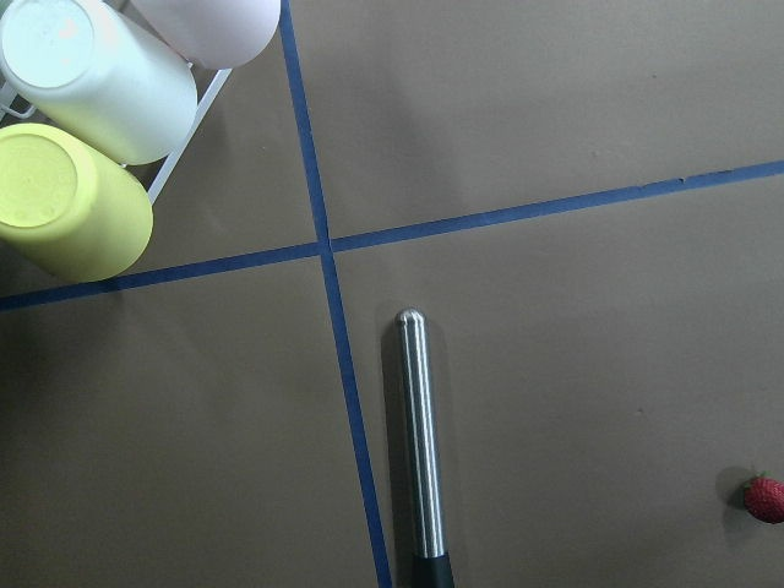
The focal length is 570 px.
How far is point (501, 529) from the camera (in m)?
0.42
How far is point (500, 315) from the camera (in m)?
0.41
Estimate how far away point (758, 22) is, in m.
0.41
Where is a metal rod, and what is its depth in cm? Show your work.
Location: (423, 447)
Edge pixels: (411, 309), (431, 558)
Apparent size = √((431 - 411)² + (558 - 309)²) = 250 px
Physical size ≈ 17.4 cm
Depth = focal length × physical size / apparent size = 570 × 17.4 / 250 = 39.7 cm
